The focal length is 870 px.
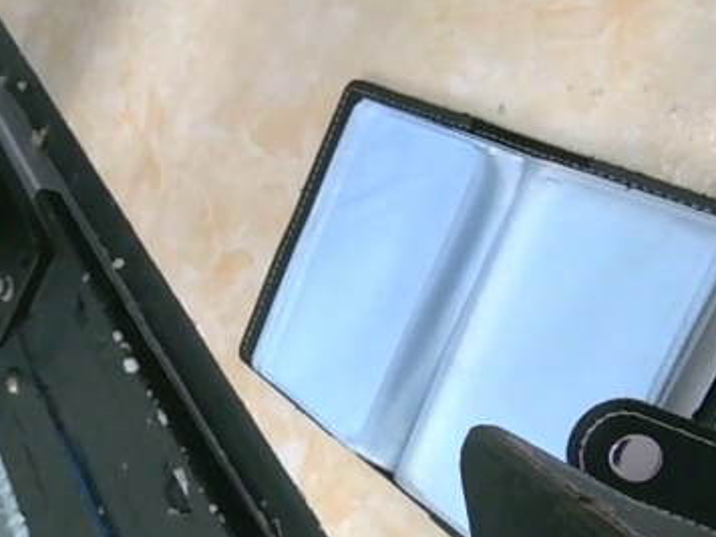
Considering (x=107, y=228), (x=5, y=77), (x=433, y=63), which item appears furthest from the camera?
(x=5, y=77)

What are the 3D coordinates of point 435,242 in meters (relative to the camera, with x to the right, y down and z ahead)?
(0.021, -0.007, 0.252)

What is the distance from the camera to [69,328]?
0.406 m

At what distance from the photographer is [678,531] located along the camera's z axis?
0.336 ft

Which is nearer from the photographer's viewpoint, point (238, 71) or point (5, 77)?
point (238, 71)

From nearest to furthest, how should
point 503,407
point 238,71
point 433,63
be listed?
point 503,407, point 433,63, point 238,71

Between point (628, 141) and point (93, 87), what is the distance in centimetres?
29.4

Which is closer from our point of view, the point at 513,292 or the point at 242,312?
the point at 513,292

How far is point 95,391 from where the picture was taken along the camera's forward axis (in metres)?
0.382

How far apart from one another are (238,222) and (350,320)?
0.085 meters

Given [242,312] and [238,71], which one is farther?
[238,71]

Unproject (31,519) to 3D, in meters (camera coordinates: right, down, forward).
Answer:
(-0.159, 0.122, 0.398)

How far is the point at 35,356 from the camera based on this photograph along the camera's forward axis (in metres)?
0.424

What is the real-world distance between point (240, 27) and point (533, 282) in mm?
183

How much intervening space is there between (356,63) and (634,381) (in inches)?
5.87

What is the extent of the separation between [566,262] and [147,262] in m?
0.212

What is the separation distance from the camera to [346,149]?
28.4 cm

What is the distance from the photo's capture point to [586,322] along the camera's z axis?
0.708ft

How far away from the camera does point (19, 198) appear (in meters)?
0.453

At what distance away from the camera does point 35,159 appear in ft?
1.543

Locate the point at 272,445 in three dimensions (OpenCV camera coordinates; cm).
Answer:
(-3.0, 6.1, 29.8)

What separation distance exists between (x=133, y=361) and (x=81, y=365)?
0.143 feet

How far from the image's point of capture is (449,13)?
276 mm
